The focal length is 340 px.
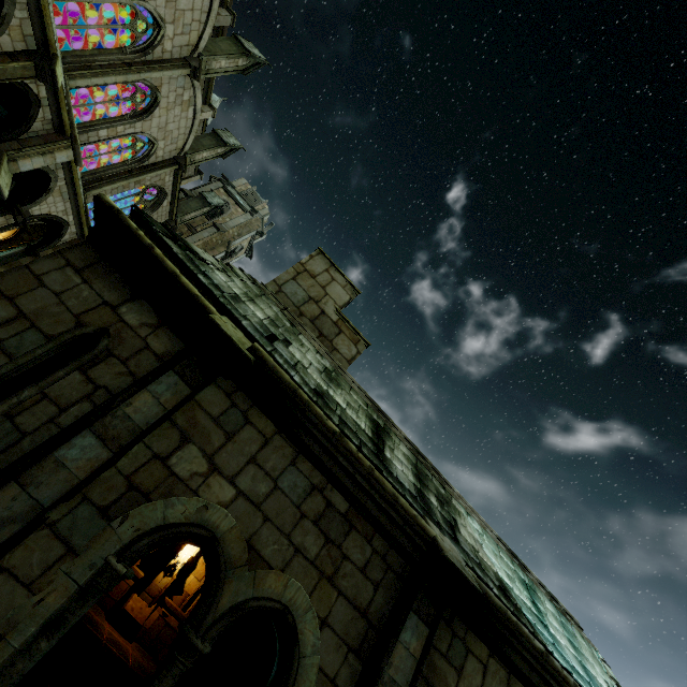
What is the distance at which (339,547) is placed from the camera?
3.82m

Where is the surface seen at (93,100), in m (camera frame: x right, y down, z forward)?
(-15.08, -14.69, 20.75)

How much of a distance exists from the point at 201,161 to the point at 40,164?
42.2 ft

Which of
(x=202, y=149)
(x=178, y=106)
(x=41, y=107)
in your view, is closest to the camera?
(x=41, y=107)

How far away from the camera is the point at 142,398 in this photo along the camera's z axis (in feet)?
11.3

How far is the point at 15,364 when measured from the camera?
3143 mm

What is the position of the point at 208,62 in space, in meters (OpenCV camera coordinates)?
(-6.91, -14.39, 17.61)

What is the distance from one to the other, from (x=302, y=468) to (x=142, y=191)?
82.5 ft

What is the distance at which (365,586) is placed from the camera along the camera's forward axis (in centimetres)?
379

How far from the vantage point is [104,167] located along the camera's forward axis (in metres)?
18.5

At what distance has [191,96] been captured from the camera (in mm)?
18734

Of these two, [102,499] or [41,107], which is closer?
[102,499]

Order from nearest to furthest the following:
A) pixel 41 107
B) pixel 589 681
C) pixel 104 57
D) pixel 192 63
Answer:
1. pixel 589 681
2. pixel 41 107
3. pixel 104 57
4. pixel 192 63

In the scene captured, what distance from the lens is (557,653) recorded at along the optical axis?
196 inches

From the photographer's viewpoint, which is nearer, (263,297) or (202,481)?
(202,481)

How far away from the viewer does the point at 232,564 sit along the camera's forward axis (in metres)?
3.27

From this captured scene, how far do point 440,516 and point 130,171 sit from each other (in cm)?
2344

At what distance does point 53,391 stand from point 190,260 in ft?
7.12

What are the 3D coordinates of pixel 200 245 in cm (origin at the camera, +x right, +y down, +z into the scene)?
(-1285, -881, 3081)

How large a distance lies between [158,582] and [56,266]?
41.1ft

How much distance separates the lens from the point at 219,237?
1268 inches

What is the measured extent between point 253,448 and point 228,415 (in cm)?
45

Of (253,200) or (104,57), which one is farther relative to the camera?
(253,200)
